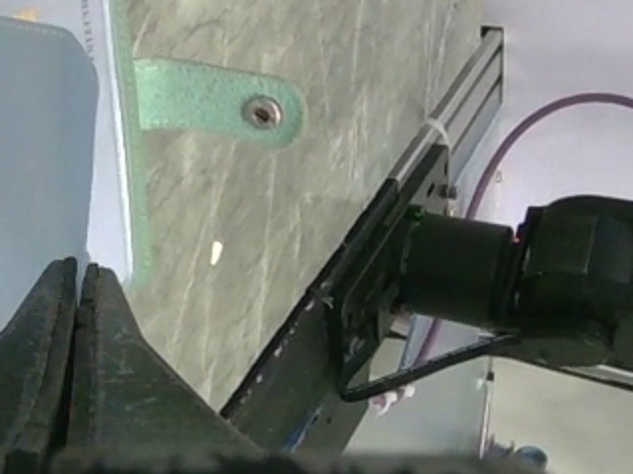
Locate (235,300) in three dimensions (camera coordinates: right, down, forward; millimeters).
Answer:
(-35, 27, 367)

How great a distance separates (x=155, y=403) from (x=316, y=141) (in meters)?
0.344

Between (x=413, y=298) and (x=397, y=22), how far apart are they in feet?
0.533

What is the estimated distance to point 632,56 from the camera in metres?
0.733

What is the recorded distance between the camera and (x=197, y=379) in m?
0.348

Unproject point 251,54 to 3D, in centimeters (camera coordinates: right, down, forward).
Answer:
(-2.6, -7.3, 34.2)

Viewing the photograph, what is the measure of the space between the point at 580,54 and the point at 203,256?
1.670ft

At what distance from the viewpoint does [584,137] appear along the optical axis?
78.6cm

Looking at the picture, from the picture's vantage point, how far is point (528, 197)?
83.4cm

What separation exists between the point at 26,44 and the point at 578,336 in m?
0.381

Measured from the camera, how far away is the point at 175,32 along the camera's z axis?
288 millimetres

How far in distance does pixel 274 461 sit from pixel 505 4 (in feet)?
2.480

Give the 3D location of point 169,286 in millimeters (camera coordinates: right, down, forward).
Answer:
(-54, 18, 314)

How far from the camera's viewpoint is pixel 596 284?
1.568 ft

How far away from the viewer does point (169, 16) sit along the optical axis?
28.3cm

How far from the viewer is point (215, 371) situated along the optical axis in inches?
14.28

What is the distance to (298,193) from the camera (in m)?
0.413
